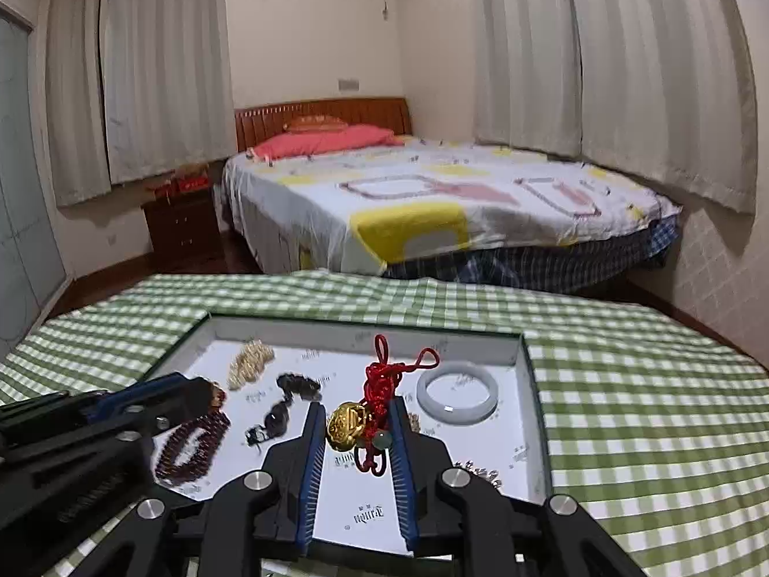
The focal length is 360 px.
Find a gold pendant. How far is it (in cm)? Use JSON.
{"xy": [347, 423], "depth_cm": 11.9}
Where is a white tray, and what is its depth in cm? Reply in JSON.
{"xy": [357, 514], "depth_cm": 20.3}
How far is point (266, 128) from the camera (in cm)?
217.5
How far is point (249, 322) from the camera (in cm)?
36.9
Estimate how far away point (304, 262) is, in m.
0.76
